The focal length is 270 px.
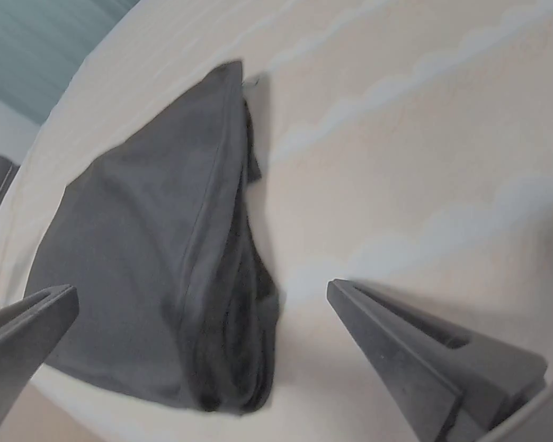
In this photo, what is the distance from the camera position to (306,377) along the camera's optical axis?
107mm

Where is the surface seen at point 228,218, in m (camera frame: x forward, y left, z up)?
(0.128, 0.022, 0.001)

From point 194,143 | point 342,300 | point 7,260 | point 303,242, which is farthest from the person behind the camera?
point 7,260

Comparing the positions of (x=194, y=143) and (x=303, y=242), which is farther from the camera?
(x=194, y=143)

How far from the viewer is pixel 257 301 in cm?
12.5

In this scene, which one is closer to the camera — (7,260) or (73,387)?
(73,387)

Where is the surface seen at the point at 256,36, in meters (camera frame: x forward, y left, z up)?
(0.215, 0.010, 0.165)

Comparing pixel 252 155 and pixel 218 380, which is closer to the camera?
pixel 218 380

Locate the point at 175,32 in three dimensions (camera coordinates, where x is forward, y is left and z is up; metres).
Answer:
(0.351, 0.150, 0.301)

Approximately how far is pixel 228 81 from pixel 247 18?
0.14m

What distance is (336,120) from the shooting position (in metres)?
0.14

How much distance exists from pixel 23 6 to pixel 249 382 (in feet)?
7.28

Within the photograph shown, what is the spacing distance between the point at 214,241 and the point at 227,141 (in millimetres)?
61

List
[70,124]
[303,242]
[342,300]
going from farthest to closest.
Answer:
[70,124] > [303,242] > [342,300]

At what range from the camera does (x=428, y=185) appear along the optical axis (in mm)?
110

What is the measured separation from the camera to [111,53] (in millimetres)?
639

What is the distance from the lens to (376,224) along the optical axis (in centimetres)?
11.6

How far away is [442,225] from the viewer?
102mm

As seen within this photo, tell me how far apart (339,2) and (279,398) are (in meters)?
0.25

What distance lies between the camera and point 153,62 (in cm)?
34.4

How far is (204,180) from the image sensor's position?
0.15 metres

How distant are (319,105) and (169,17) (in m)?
0.49

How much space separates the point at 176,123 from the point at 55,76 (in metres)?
2.26
